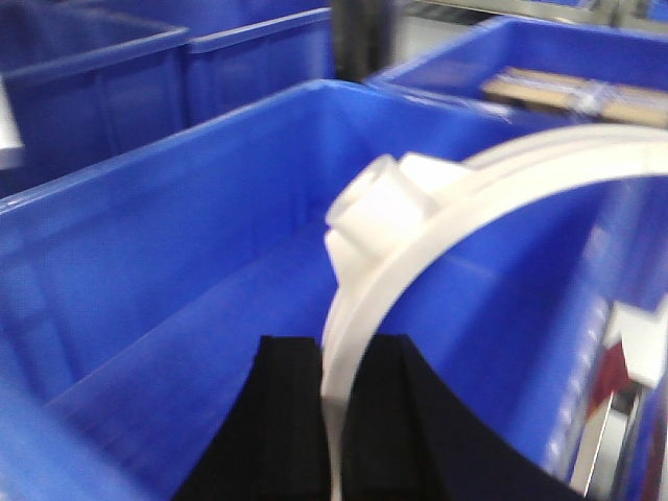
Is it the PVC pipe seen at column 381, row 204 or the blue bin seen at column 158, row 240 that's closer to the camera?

the PVC pipe

